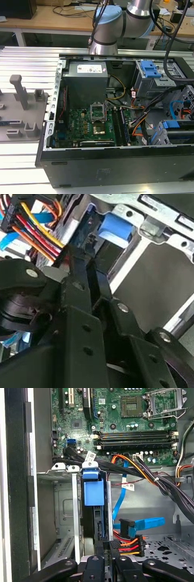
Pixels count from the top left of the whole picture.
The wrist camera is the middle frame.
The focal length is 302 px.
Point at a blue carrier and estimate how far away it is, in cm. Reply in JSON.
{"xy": [115, 229], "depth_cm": 15.9}
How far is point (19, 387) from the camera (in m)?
0.070
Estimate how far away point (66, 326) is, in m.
0.088
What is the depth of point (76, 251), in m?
0.152
